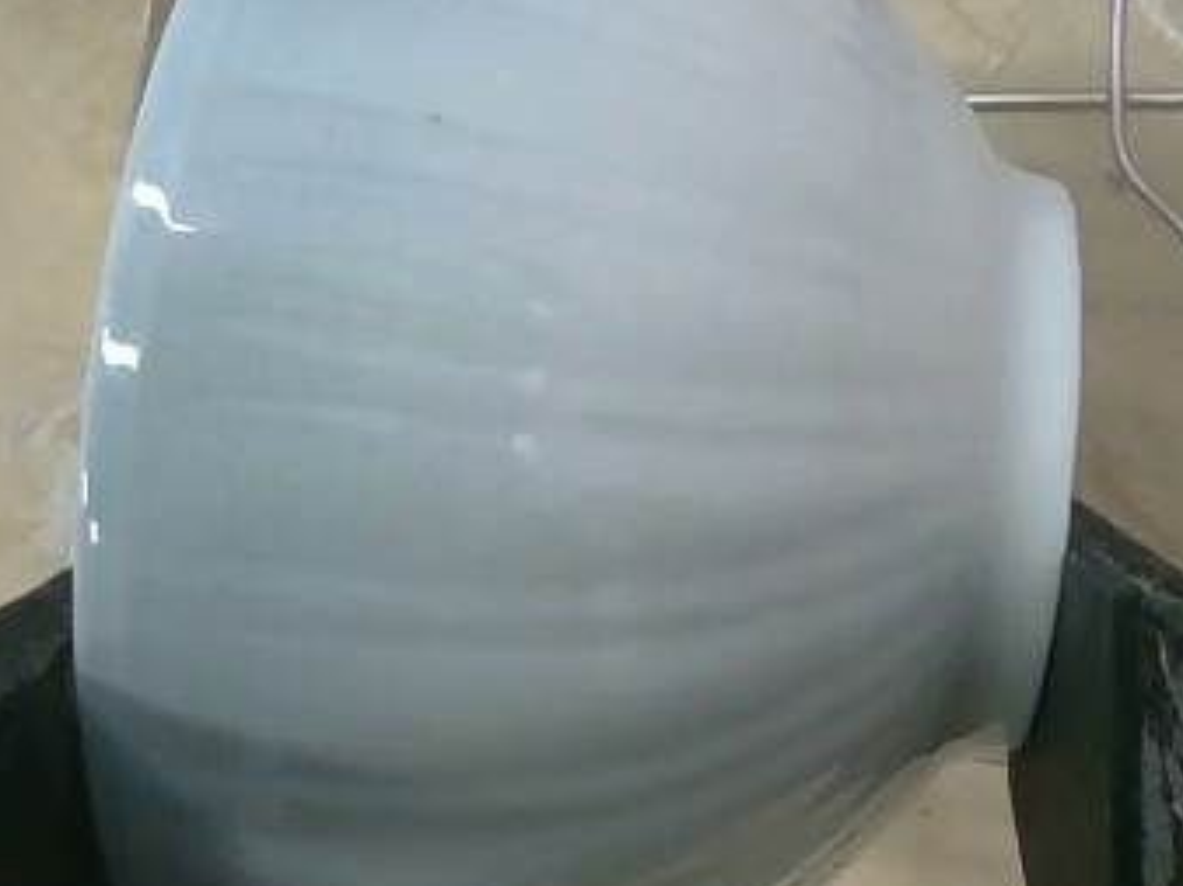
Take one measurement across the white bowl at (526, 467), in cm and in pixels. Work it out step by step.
Physical span ≈ 7.0 cm
Opposite edges: (80, 453), (1065, 521)
Apparent span = sqrt((1065 - 80)^2 + (521 - 453)^2) = 987 px
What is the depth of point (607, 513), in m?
0.096
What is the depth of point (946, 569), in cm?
11.1
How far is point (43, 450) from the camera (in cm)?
33.5
